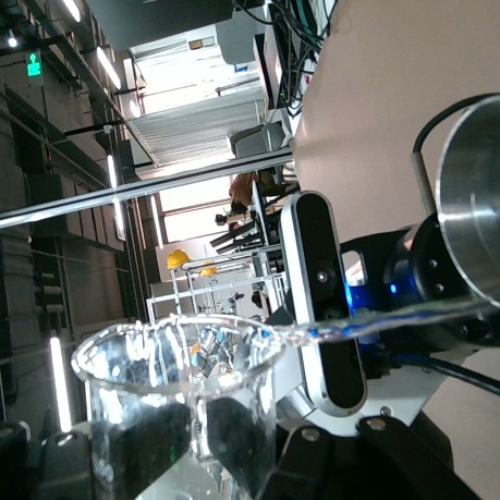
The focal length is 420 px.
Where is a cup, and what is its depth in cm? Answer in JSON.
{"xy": [181, 397], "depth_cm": 9.5}
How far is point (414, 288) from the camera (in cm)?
18.0
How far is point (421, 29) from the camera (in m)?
0.442
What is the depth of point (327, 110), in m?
0.873
